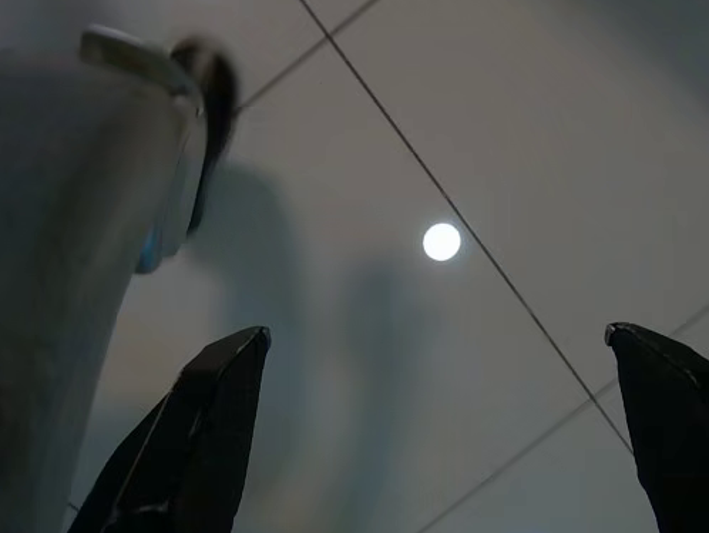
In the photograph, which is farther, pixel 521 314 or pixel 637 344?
pixel 521 314

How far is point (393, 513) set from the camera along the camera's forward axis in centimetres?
84.2

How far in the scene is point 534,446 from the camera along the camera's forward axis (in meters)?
0.844

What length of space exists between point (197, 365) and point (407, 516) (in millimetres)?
836

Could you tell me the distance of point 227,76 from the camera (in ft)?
1.984

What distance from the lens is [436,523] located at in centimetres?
85.4

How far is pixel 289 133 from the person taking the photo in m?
0.647

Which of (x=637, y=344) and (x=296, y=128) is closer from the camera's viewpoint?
(x=637, y=344)

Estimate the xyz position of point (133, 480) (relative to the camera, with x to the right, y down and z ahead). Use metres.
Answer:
(-0.027, 0.026, 0.072)

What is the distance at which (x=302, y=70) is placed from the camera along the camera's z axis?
2.071 feet

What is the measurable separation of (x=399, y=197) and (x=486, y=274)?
15.9cm

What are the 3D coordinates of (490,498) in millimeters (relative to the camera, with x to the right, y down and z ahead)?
(203, 345, 854)

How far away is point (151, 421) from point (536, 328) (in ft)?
2.454

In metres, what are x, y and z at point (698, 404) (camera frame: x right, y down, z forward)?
(0.050, 0.020, 0.082)

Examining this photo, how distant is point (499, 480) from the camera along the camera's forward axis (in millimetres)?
849

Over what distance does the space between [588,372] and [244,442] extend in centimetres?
75.4

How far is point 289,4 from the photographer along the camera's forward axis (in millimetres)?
592

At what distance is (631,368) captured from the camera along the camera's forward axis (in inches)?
4.16

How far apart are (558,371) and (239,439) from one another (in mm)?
781

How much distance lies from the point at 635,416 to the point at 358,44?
57.4cm
